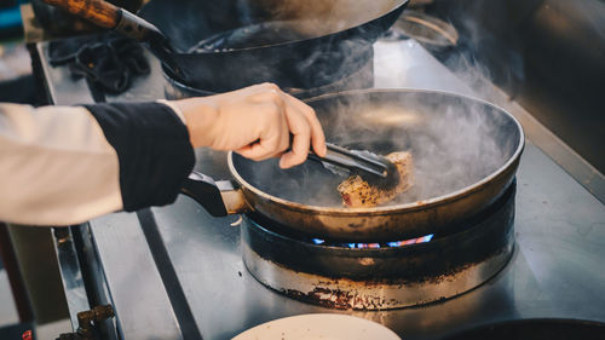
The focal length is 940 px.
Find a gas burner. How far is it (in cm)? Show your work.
Location: (381, 263)
Opposite edges: (251, 270), (512, 251)
Span in pixels = sqrt((512 - 251)^2 + (270 - 251)^2) = 262 px
Physical span ≈ 27.7 cm
Distance = focal length * physical span / span in pixels = 940 * 27.7 / 262 = 99.4 cm
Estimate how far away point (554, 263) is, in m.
1.050
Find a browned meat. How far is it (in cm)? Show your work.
Location: (373, 194)
Opposite edges: (343, 202), (413, 165)
Span in pixels = sqrt((413 - 343)^2 + (202 - 165)^2) = 79 px
Physical span ≈ 8.7 cm
Distance = focal length * physical span / span in pixels = 940 * 8.7 / 79 = 103.5 cm
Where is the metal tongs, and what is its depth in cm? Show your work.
Location: (361, 165)
Opposite edges: (310, 151), (398, 178)
Span in pixels = sqrt((398 - 310)^2 + (178 - 151)^2) = 92 px
Physical span ≈ 10.1 cm
Distance = focal length * physical span / span in pixels = 940 * 10.1 / 92 = 103.2 cm
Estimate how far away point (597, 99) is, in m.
1.298
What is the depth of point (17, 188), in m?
0.814
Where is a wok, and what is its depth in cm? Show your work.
Location: (381, 126)
Opposite edges: (183, 191), (522, 140)
Span in pixels = sqrt((522 - 183)^2 + (191 - 140)^2) = 343 px
Physical span ≈ 40.6 cm
Distance = focal length * physical span / span in pixels = 940 * 40.6 / 343 = 111.3 cm
